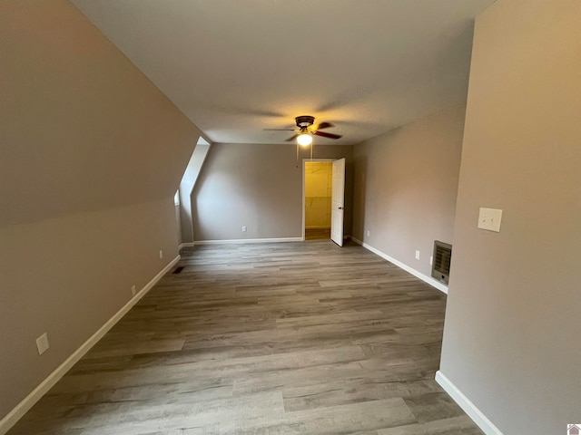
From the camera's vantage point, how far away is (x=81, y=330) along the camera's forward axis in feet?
6.08

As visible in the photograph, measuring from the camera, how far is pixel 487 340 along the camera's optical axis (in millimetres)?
1276

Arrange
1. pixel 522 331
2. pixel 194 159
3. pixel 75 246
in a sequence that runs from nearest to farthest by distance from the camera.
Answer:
pixel 522 331 < pixel 75 246 < pixel 194 159

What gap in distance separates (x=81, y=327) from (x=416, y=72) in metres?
3.49

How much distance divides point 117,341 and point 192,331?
630 mm

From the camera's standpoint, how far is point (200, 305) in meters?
2.65

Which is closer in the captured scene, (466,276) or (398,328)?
(466,276)

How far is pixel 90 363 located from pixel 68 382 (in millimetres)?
179

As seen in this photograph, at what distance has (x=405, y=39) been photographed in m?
1.48

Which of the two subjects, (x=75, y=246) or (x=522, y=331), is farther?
(x=75, y=246)

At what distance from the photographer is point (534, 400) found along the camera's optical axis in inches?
42.0

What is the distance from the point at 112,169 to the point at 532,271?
297cm

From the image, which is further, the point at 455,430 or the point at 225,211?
the point at 225,211

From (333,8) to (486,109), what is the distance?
99 cm

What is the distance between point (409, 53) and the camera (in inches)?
64.9

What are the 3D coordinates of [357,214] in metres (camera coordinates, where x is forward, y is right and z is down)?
(5.49, 1.61, -0.08)

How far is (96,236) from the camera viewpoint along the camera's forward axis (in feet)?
6.84

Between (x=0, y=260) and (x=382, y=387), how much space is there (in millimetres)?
2482

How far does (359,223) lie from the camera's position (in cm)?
536

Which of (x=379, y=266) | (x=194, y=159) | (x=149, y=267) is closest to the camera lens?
(x=149, y=267)

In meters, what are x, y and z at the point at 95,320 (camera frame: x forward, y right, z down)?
(2.03, -1.73, 0.92)

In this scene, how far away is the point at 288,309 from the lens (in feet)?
8.42

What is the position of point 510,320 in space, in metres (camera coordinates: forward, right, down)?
(1.16, 1.12, 0.52)
